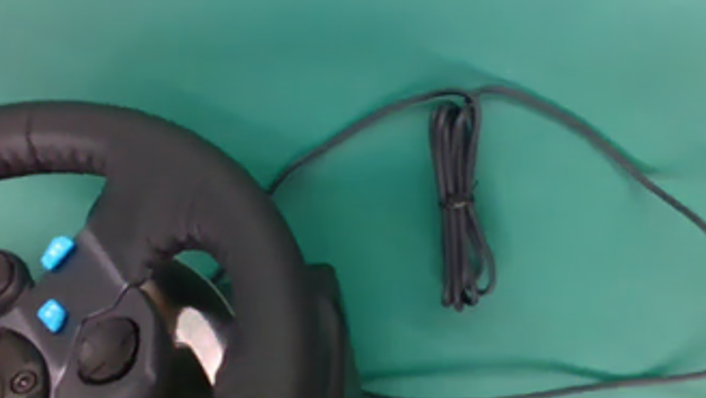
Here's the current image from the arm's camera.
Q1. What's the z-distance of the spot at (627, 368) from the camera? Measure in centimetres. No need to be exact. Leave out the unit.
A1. 51

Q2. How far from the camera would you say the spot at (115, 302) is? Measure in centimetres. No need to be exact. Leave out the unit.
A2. 37

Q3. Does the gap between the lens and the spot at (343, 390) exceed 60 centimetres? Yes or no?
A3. No.

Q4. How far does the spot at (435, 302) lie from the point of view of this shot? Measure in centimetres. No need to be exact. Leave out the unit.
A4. 51

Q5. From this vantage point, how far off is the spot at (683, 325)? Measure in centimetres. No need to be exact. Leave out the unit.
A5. 50

